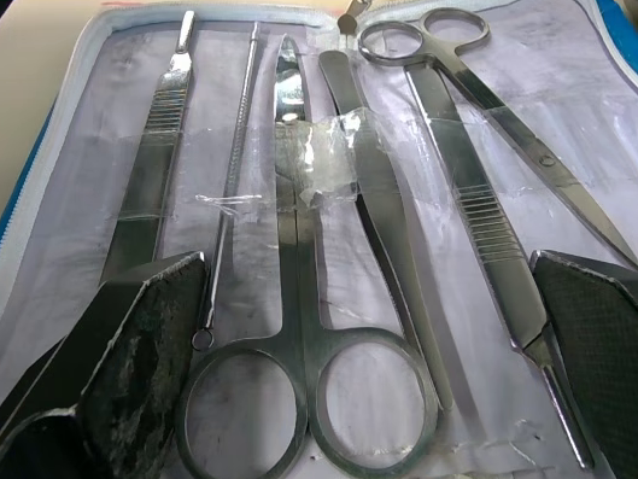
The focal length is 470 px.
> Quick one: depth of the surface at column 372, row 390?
About 89mm.
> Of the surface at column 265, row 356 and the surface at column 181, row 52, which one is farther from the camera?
The surface at column 181, row 52.
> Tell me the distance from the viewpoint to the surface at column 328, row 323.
About 97mm.
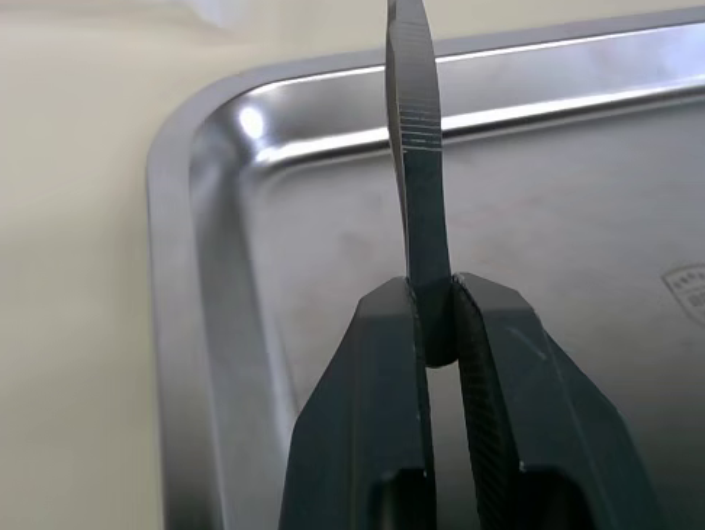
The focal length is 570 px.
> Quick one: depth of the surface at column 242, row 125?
About 201mm.
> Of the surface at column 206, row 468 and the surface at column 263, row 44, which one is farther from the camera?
The surface at column 263, row 44.
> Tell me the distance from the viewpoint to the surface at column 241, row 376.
About 148mm.
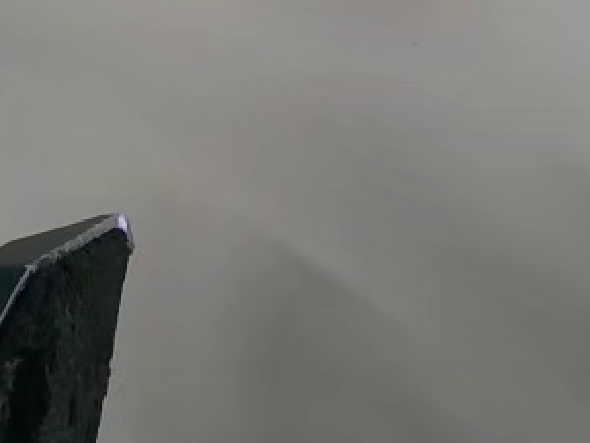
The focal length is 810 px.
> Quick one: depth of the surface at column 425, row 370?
About 119mm.
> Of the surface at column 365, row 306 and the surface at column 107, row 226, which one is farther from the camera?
The surface at column 365, row 306.
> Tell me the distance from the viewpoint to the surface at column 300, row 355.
About 124mm.
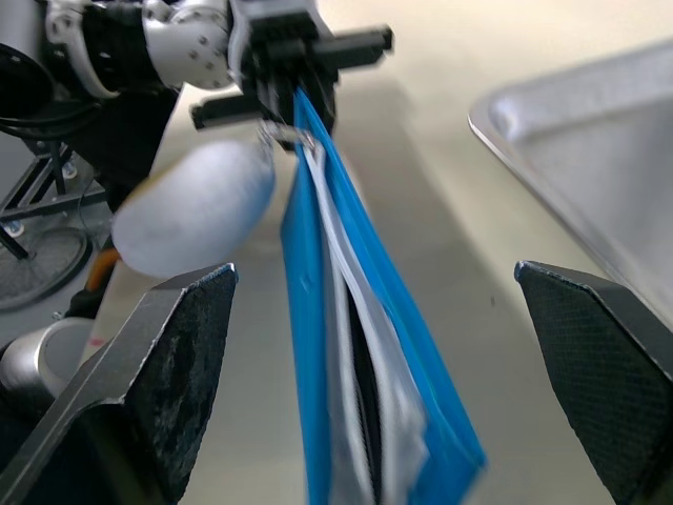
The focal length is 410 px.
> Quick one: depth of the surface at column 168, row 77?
About 287mm.
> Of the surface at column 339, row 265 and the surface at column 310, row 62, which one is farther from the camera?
The surface at column 310, row 62.
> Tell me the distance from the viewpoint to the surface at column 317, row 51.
About 214mm.
